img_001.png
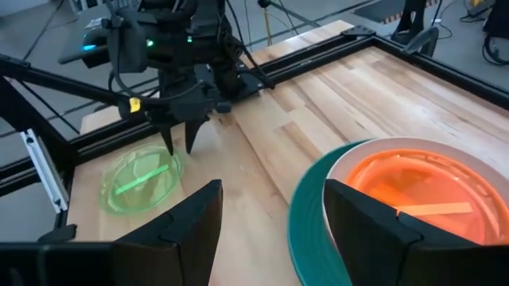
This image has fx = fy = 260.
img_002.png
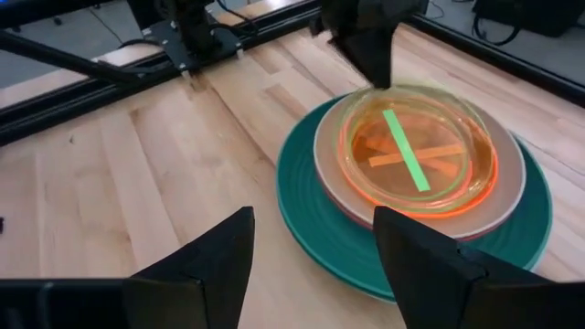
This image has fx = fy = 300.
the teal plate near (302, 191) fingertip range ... 19.6 centimetres
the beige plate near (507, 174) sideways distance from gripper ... 19.5 centimetres to the right
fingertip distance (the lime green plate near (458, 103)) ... 29.7 centimetres
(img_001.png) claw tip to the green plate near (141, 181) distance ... 40.6 centimetres
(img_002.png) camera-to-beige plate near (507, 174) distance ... 27.8 centimetres
